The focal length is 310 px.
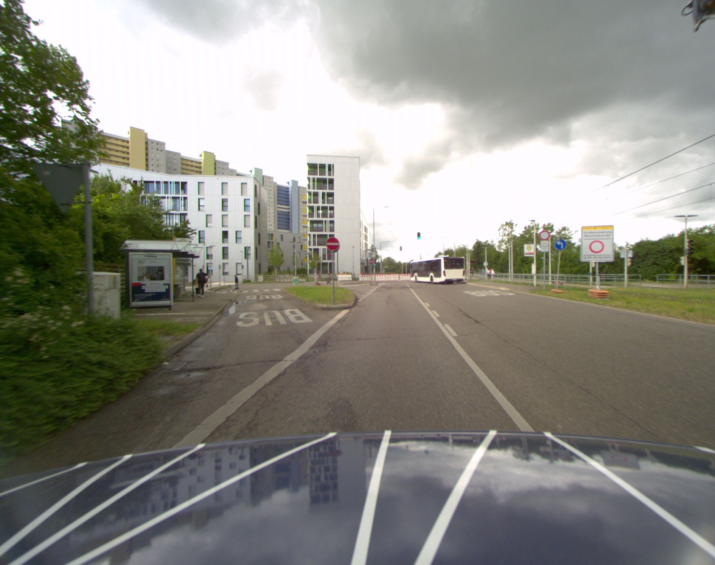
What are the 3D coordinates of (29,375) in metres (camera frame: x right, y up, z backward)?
(-3.25, -0.93, -3.50)

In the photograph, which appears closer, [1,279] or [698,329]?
[1,279]

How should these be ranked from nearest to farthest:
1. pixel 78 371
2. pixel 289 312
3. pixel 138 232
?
1. pixel 78 371
2. pixel 289 312
3. pixel 138 232

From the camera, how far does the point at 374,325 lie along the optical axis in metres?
9.56

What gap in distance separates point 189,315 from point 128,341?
7534mm

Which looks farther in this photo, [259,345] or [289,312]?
[289,312]

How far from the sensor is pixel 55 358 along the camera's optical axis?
12.3 ft

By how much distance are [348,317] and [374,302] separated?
16.4 ft

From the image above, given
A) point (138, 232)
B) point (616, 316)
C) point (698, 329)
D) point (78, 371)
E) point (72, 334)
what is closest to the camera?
point (78, 371)

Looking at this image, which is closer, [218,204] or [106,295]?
[106,295]

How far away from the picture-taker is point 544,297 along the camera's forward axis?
1464cm

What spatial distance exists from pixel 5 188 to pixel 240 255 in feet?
177

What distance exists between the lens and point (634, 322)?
7.99 m

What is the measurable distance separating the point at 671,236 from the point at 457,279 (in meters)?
27.2

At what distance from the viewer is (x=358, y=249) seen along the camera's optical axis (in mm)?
63344

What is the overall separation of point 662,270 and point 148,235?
4743 cm

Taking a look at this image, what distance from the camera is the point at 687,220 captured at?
1978 centimetres

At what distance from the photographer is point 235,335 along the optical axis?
909 centimetres

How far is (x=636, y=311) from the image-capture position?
9.23m

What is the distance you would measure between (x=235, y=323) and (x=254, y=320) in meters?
0.73

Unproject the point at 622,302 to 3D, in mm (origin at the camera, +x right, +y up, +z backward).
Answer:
(11027, -840, -11814)

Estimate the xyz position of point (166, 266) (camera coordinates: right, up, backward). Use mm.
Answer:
(-7067, 613, -12472)

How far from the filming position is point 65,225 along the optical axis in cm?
753
